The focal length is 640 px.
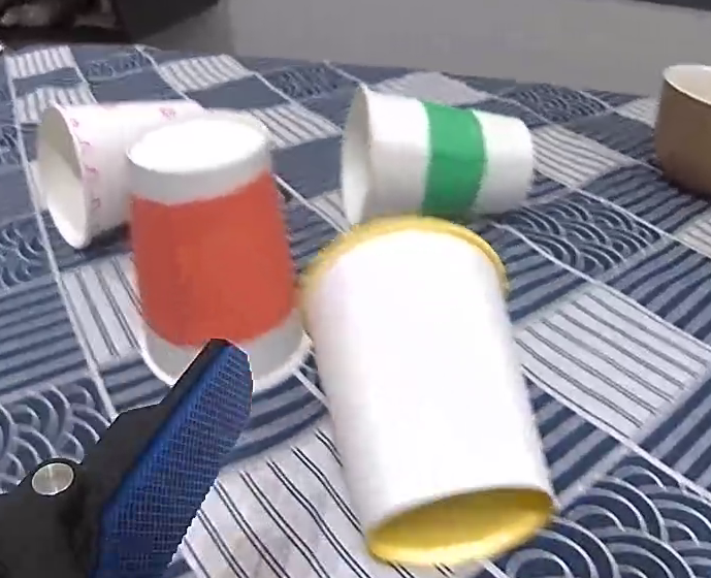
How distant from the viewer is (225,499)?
0.670 feet

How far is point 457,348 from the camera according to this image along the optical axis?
0.577 ft

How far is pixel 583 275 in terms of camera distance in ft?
0.990

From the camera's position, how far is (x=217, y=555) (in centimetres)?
18.6

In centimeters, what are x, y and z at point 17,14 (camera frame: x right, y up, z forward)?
(-63.5, 43.9, 94.9)

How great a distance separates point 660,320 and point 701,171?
14.2cm

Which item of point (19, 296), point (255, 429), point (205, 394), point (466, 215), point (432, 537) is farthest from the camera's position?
point (466, 215)

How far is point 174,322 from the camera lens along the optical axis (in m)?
0.230

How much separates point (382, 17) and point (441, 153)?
837 mm

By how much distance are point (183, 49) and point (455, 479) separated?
3.979 feet

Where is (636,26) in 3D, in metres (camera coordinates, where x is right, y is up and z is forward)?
(0.463, 0.435, 0.920)

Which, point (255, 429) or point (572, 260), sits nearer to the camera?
point (255, 429)

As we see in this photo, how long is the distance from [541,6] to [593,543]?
0.972 m

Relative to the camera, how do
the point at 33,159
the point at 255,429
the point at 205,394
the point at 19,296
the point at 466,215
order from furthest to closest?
1. the point at 33,159
2. the point at 466,215
3. the point at 19,296
4. the point at 255,429
5. the point at 205,394

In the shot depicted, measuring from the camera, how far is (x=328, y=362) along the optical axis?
0.639 ft

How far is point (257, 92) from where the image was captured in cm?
51.5

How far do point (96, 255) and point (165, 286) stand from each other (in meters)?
0.117

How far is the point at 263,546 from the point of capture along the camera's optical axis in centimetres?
19.0

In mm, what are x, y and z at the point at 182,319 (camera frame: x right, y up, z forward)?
(-64, -13, 228)

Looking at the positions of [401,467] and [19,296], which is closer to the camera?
[401,467]

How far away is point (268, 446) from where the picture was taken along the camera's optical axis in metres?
0.223

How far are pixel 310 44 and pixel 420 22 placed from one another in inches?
8.40

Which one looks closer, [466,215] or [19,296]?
[19,296]
